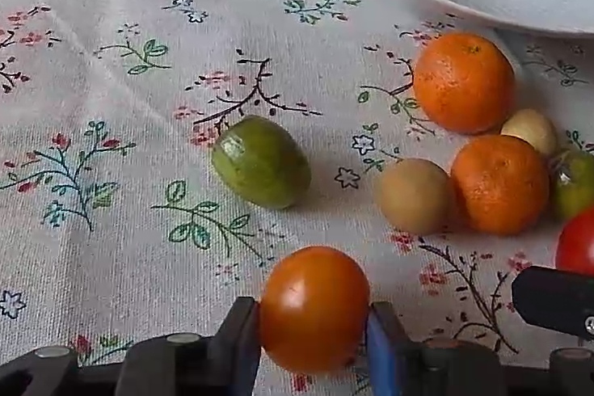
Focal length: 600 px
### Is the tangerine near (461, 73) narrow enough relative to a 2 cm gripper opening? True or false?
false

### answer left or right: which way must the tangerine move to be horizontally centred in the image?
left

